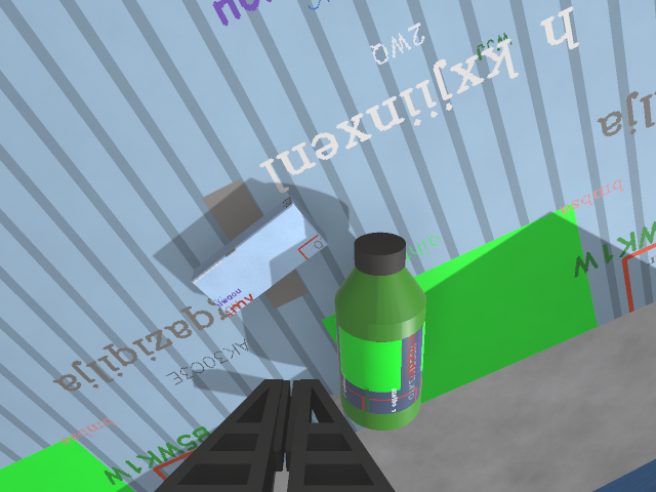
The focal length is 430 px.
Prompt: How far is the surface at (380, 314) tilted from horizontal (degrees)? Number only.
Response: 34

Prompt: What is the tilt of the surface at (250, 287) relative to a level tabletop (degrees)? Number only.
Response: 0

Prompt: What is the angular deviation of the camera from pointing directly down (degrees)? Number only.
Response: 27

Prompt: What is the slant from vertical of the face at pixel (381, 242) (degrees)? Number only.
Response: 0

